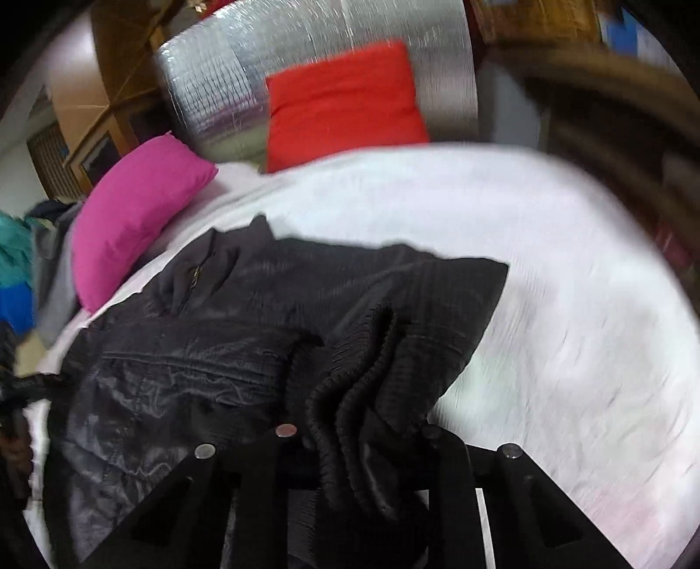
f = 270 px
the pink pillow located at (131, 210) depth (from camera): 0.312 m.
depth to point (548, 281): 0.178 m.
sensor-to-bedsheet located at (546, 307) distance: 0.165 m.
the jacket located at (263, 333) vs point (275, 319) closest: The jacket located at (263, 333).
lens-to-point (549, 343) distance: 0.147 m.
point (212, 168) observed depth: 0.347 m.
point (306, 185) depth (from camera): 0.385 m.
